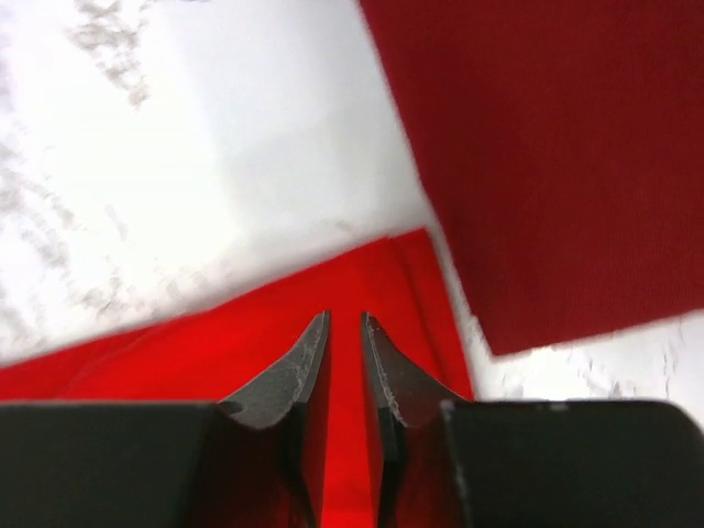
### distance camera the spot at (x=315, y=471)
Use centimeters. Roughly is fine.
About 9 cm

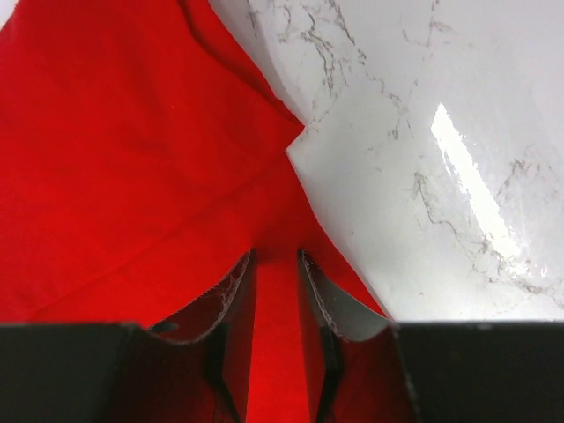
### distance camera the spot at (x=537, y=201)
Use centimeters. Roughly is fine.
About 12 cm

